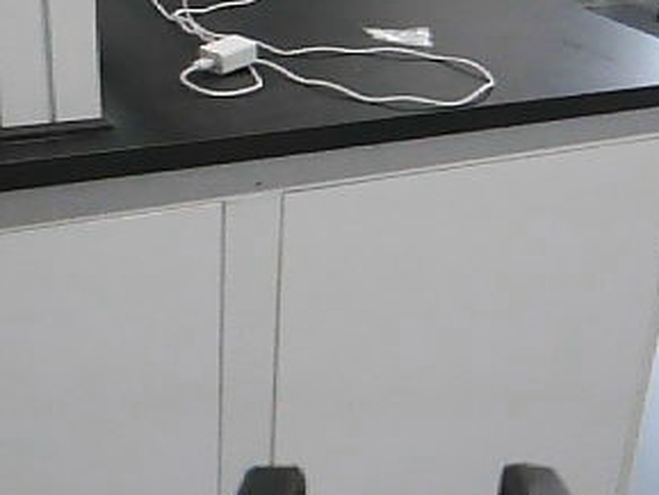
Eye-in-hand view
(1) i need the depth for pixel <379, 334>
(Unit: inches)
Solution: 45.1in
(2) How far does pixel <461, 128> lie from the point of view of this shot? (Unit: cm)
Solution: 106.1cm
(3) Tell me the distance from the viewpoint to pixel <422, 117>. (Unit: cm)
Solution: 103.6cm
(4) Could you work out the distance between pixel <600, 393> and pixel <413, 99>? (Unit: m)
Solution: 0.494m
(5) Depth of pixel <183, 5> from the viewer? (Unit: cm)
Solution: 134.1cm
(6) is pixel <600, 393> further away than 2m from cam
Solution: no
